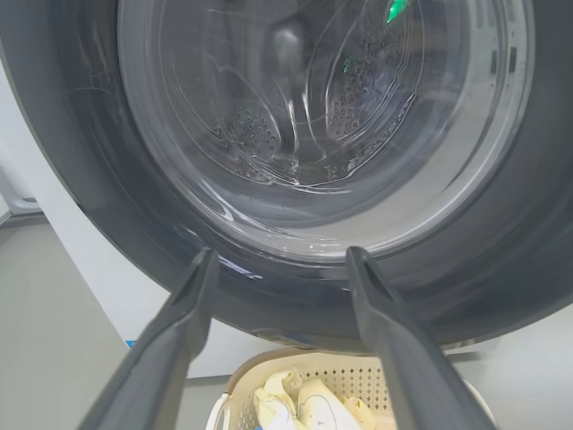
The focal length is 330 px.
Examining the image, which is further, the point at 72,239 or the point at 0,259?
the point at 0,259

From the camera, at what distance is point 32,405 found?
545 millimetres

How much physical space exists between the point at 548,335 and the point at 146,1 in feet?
2.530

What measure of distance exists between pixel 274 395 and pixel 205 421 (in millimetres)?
189

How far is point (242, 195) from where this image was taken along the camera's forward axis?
0.377 m

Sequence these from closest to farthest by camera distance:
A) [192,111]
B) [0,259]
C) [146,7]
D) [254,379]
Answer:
[146,7] < [192,111] < [254,379] < [0,259]

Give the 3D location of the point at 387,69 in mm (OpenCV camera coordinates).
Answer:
(102, -147, 334)

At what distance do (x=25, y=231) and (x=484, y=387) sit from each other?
1.330 meters

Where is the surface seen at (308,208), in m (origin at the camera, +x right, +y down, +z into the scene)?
(0.026, -0.008, 0.387)

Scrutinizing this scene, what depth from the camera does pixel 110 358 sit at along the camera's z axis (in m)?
0.615

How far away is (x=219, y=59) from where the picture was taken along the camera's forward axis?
0.327 meters

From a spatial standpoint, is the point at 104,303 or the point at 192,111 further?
the point at 104,303

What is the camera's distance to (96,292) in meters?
0.428

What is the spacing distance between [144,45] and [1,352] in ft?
2.434

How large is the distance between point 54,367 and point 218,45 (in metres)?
0.671

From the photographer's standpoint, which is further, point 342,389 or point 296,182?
point 342,389

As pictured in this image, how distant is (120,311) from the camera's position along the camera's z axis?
0.449 metres

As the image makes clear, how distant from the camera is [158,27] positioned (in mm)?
290

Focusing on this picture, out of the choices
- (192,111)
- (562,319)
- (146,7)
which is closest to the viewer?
(146,7)

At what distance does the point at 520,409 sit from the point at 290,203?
0.469m

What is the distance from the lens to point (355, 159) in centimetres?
37.8

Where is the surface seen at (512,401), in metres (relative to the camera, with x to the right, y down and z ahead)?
(0.345, 0.284, 0.491)

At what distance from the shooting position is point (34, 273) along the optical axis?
0.867 meters
